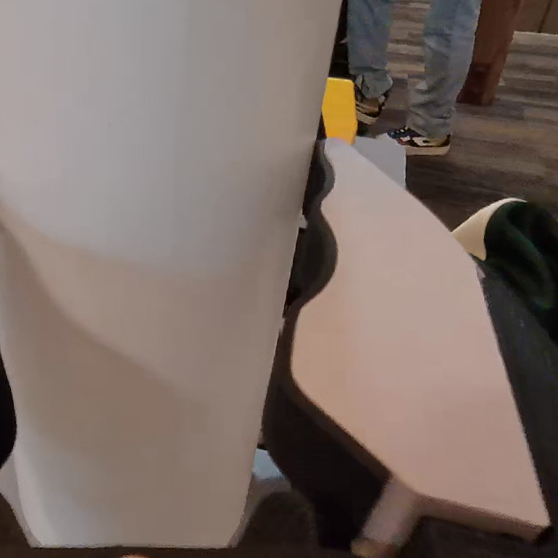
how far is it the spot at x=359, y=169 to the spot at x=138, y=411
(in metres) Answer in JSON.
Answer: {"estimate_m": 0.067}
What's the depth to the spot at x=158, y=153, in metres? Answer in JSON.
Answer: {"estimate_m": 0.091}
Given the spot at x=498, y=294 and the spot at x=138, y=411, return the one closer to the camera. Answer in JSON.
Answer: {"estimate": "spot at x=498, y=294"}
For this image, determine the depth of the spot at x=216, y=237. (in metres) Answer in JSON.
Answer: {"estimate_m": 0.106}
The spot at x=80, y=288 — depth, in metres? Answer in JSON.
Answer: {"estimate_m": 0.106}
